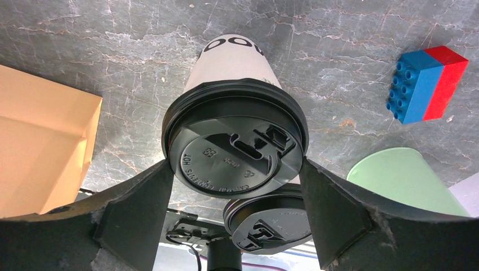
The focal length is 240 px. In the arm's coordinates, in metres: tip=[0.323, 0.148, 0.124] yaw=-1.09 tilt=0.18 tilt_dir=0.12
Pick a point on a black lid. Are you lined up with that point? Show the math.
Black lid: pixel (235, 135)
Spot straight below the gripper: (235, 163)
Error right in the image ≈ -0.001 m
Error up in the image ≈ 0.026 m
Image right, in the arm's axes = (cos(yaw), sin(yaw)) = (cos(-1.09), sin(-1.09)) = (0.462, -0.887)
Image up, in the arm's axes = (-sin(yaw), cos(yaw)) = (0.887, 0.462)
Move = error right × image right + error up × image up = -0.001 × (0.462, -0.887) + 0.026 × (0.887, 0.462) = (0.023, 0.013) m
Target = tip + move = (0.323, 0.148) + (0.023, 0.013) = (0.346, 0.161) m
Distance to move = √(0.023² + 0.013²) = 0.026 m
Lined up (within 0.02 m)? 0.026 ≥ 0.02, so no
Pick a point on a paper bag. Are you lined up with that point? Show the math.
Paper bag: pixel (48, 111)
Spot straight below the gripper: (235, 163)
Error right in the image ≈ -0.158 m
Error up in the image ≈ -0.010 m (measured in the arm's xy plane; from this camera angle, the point appears above the landing spot)
Image right, in the arm's axes = (cos(yaw), sin(yaw)) = (cos(-1.09), sin(-1.09)) = (0.462, -0.887)
Image up, in the arm's axes = (-sin(yaw), cos(yaw)) = (0.887, 0.462)
Move = error right × image right + error up × image up = -0.158 × (0.462, -0.887) + (-0.010) × (0.887, 0.462) = (-0.082, 0.136) m
Target = tip + move = (0.323, 0.148) + (-0.082, 0.136) = (0.241, 0.284) m
Distance to move = √((-0.082)² + 0.136²) = 0.159 m
Lined up (within 0.02 m)? 0.159 ≥ 0.02, so no
